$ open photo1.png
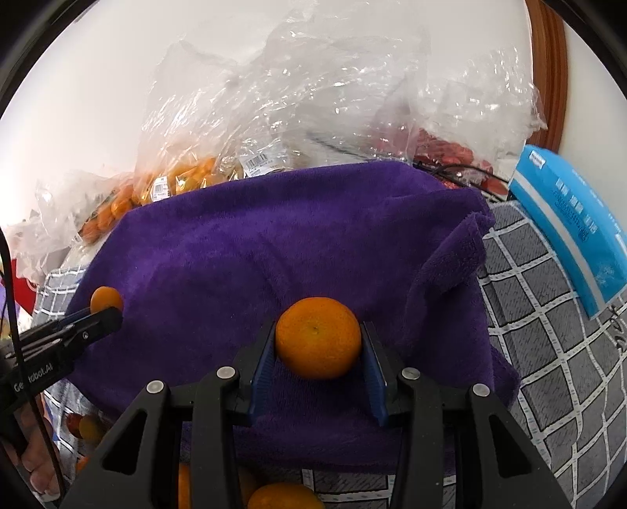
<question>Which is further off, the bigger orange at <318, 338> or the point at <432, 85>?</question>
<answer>point at <432, 85></answer>
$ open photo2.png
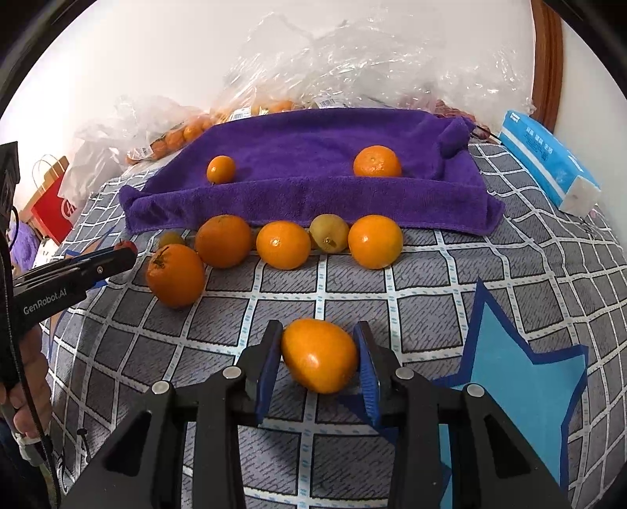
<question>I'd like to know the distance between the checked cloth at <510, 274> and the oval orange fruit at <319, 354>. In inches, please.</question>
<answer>5.4</answer>
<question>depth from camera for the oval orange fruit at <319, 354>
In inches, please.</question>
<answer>3.7</answer>
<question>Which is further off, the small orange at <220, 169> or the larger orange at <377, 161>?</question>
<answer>small orange</answer>
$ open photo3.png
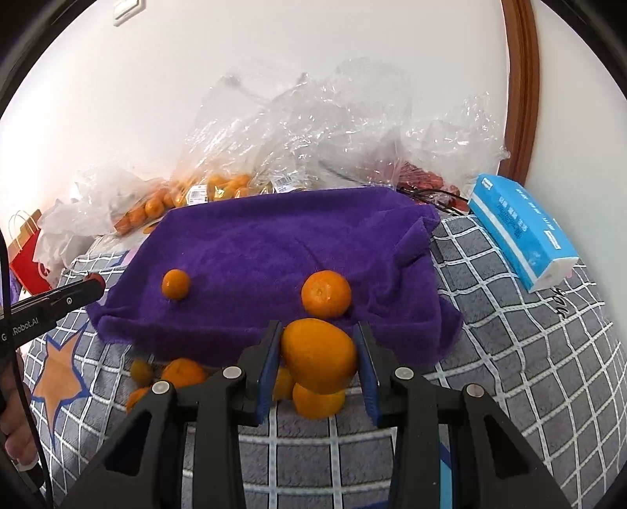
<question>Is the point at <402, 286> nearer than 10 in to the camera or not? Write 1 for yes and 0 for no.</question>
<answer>1</answer>
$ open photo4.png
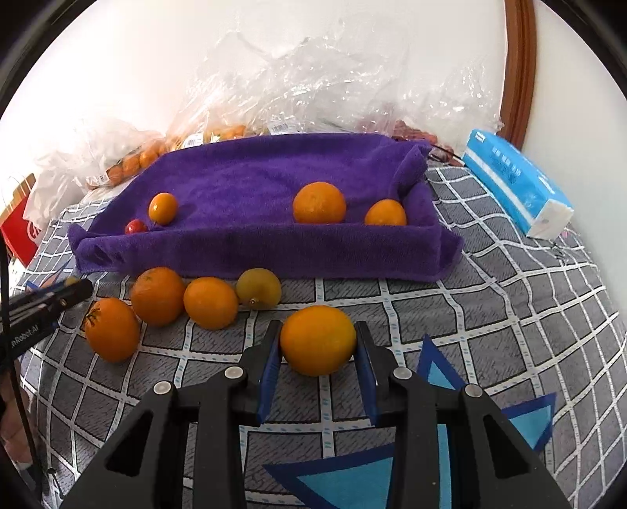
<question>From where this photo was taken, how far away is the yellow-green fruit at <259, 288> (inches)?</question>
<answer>5.4</answer>
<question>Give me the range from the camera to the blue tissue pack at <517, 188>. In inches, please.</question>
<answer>7.3</answer>
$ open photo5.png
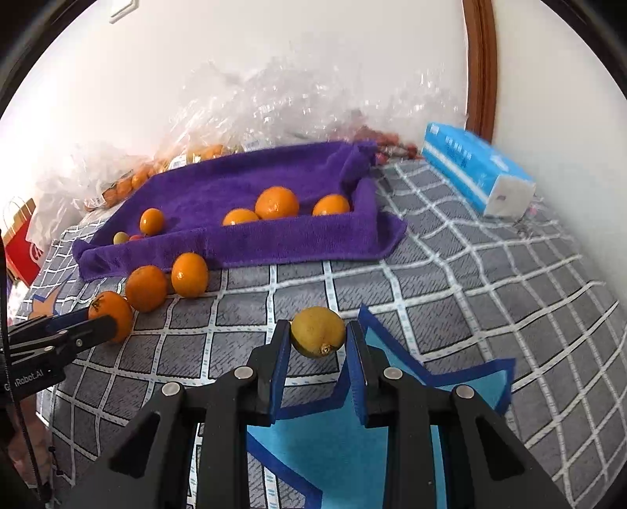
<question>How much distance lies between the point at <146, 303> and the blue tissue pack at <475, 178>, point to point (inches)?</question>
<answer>13.4</answer>
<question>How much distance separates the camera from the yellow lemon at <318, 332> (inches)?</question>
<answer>4.2</answer>
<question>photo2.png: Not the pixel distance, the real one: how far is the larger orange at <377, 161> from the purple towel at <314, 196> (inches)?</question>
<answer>2.5</answer>
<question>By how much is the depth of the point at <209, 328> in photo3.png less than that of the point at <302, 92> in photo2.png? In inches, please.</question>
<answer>6.5</answer>
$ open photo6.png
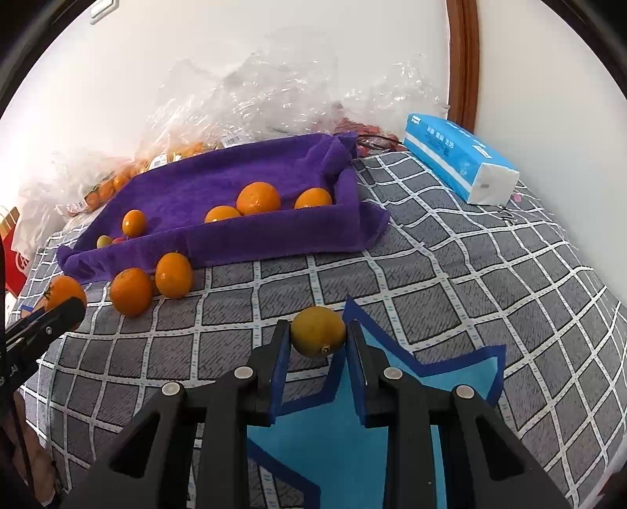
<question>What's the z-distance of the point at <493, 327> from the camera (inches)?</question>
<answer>4.9</answer>
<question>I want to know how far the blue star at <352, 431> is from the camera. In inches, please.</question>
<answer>3.8</answer>
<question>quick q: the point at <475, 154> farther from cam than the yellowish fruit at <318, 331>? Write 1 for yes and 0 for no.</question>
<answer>1</answer>
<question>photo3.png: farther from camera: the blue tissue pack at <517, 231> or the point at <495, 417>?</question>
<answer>blue tissue pack at <517, 231></answer>
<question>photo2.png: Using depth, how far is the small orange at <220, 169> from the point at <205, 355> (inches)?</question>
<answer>7.2</answer>
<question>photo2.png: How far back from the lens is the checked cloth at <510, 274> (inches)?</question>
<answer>5.0</answer>
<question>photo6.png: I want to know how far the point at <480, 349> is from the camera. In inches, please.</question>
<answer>4.5</answer>
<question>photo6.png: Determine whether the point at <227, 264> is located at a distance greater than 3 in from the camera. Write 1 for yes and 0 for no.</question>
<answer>1</answer>
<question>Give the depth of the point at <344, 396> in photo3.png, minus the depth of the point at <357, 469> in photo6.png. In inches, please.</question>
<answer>2.4</answer>
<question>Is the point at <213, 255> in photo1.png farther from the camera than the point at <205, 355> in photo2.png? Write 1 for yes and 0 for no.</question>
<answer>1</answer>
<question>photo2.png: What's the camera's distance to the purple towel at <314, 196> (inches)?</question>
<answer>6.5</answer>
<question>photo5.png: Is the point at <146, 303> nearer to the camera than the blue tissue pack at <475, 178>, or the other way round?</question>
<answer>point at <146, 303></answer>
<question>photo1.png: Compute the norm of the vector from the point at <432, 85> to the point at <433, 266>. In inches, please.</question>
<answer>12.2</answer>
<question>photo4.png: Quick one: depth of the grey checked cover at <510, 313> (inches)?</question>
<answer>4.9</answer>
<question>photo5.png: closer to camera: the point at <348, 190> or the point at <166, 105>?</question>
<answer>point at <348, 190></answer>
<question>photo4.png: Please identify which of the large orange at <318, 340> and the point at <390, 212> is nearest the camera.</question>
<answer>large orange at <318, 340></answer>
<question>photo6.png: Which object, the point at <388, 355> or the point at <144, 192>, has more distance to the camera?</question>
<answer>point at <144, 192></answer>
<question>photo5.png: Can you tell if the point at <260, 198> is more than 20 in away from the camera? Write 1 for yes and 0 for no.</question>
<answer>0</answer>
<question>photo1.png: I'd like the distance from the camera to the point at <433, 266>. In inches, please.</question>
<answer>4.1</answer>
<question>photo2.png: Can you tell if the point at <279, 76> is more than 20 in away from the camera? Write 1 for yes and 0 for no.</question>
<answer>0</answer>
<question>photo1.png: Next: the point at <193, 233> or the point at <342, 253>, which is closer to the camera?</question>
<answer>point at <342, 253></answer>
